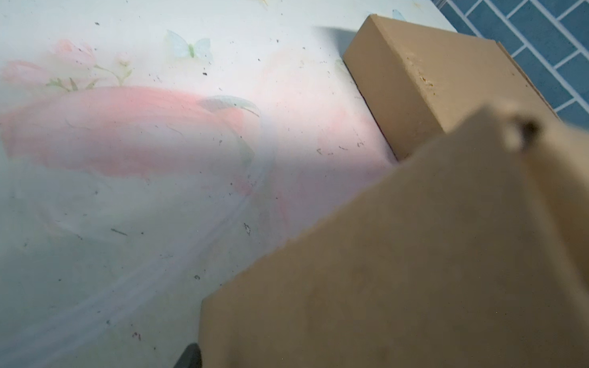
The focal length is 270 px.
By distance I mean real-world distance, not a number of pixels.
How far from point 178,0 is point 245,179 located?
19.9 cm

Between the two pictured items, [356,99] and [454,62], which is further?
[454,62]

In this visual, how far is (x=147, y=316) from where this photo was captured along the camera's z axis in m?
0.135

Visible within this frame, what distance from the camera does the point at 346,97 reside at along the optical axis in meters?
0.327

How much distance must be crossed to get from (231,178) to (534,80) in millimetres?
679

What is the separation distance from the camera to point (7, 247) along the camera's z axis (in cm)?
11.7

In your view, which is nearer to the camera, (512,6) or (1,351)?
(1,351)

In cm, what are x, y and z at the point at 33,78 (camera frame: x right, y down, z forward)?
(-18.0, -6.9, 16.2)

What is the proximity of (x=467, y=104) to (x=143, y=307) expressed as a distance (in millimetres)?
358

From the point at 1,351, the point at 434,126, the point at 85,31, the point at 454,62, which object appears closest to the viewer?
the point at 1,351

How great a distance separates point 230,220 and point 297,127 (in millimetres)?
117

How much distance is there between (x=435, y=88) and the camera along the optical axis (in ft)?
1.021

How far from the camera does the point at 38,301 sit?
114mm

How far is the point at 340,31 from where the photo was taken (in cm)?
39.5

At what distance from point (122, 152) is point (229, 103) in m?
0.100

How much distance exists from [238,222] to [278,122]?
105 mm

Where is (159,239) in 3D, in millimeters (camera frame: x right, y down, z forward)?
(-86, 33, 156)

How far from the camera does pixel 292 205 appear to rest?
0.218 meters

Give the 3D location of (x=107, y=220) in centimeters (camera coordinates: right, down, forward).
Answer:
(-11.4, 2.1, 14.6)

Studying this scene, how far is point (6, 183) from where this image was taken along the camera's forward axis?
0.129 metres

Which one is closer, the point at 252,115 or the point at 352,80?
the point at 252,115

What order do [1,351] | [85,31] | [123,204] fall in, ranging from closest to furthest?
[1,351] < [123,204] < [85,31]

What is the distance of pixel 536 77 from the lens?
24.15 inches
